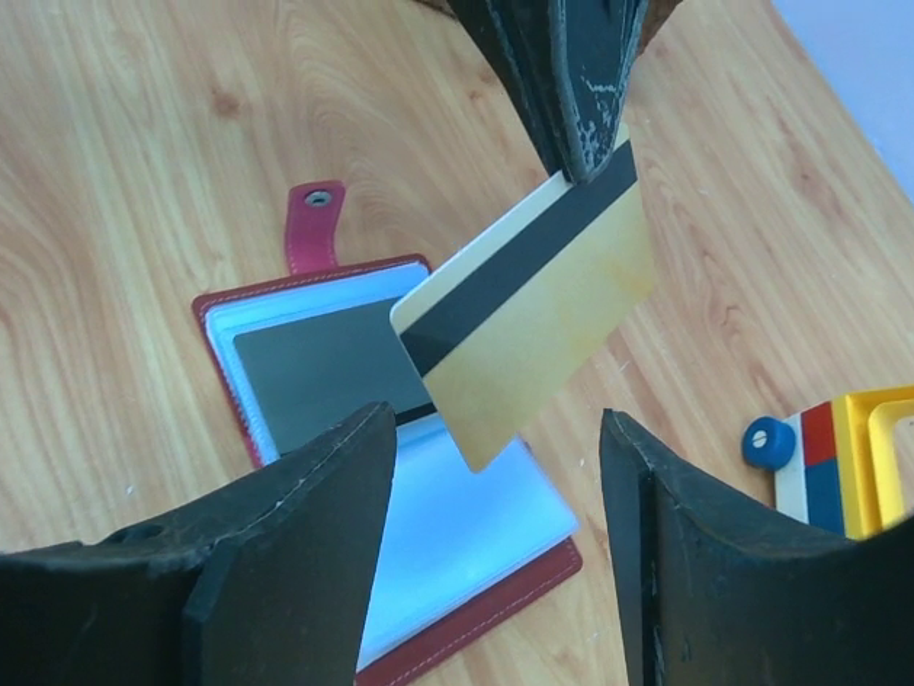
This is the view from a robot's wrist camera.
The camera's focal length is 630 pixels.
Should the TCP slide left or right to align with the dark grey card?
For the dark grey card, it's left.

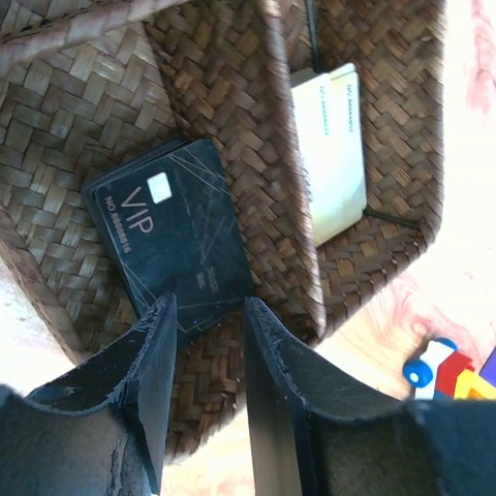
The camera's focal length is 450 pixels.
Should the TCP slide left or right to align with the black VIP card @ (158, 202)?
For the black VIP card @ (158, 202), it's left.

